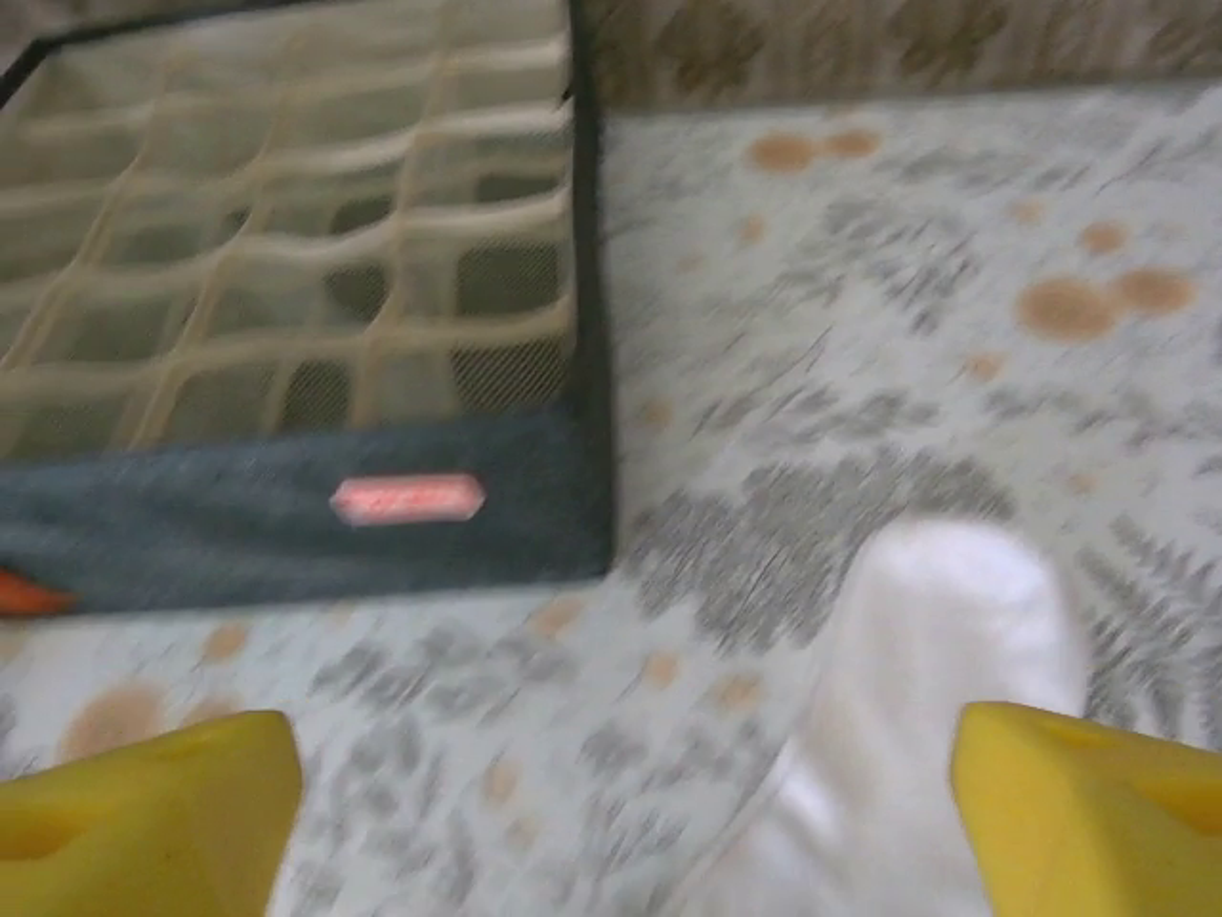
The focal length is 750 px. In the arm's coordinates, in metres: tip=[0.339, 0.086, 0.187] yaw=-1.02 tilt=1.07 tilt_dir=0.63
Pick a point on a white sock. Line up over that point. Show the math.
White sock: at (928, 688)
Spot straight below the gripper: (708, 891)
Gap right in the picture ≈ 0.082 m
Gap up in the picture ≈ 0.059 m
Picture right, in the arm's axes = (cos(yaw), sin(yaw)) = (cos(-1.02), sin(-1.02)) = (0.523, -0.852)
Picture up, in the arm's axes = (-sin(yaw), cos(yaw)) = (0.852, 0.523)
Move = gap right × picture right + gap up × picture up = 0.082 × (0.523, -0.852) + 0.059 × (0.852, 0.523) = (0.093, -0.039) m
New position = tip + move = (0.339, 0.086) + (0.093, -0.039) = (0.432, 0.047) m
Length of the move = √(0.093² + (-0.039)²) = 0.101 m
Already lined up (within 0.02 m)? 0.101 ≥ 0.02, so no
